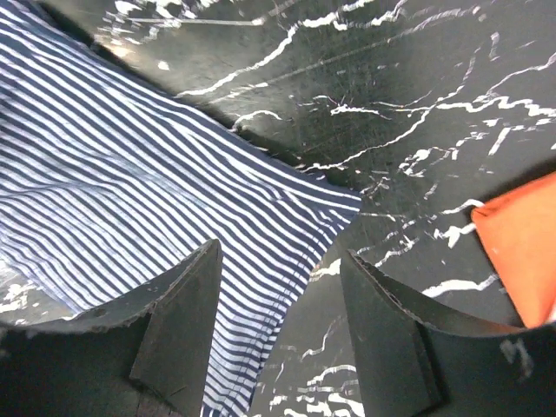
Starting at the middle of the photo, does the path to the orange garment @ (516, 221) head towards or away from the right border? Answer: towards
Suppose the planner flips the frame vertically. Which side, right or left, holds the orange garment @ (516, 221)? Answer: right
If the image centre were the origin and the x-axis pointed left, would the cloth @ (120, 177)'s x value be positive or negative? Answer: positive
